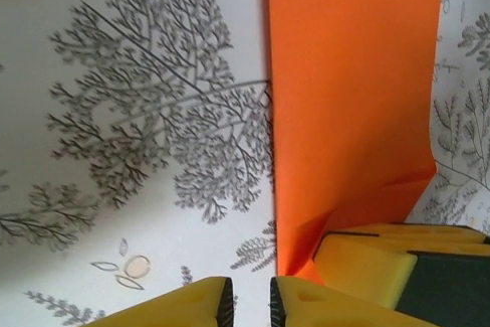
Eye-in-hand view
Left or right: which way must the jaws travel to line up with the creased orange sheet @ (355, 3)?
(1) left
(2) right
2
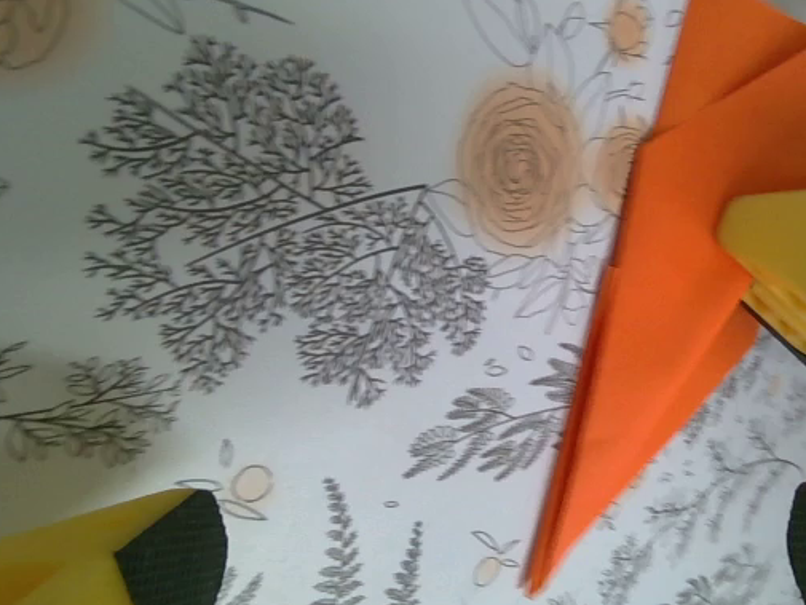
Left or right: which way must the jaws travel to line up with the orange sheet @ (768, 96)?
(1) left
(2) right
2
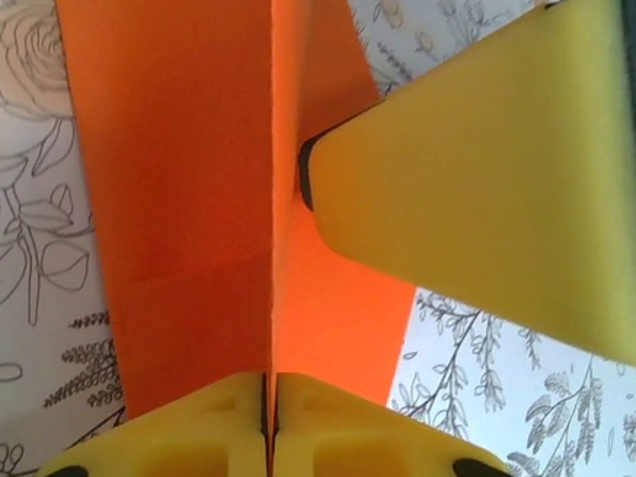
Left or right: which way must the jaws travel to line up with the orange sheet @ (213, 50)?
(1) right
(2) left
2
